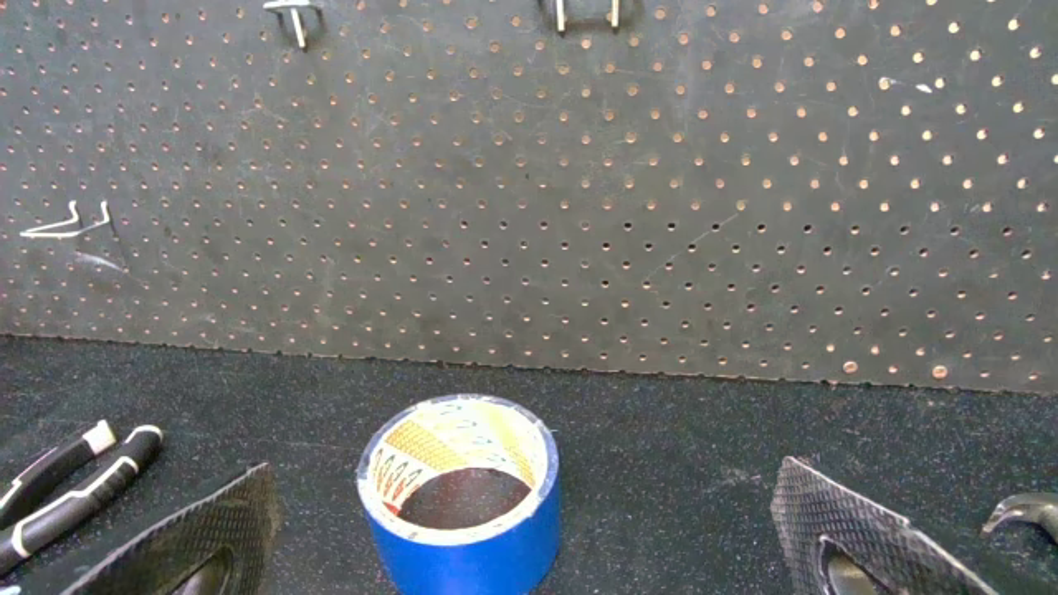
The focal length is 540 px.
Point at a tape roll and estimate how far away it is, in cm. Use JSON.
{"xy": [460, 455], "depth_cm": 29.8}
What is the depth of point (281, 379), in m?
0.387
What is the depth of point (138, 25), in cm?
33.3
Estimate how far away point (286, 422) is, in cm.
34.8
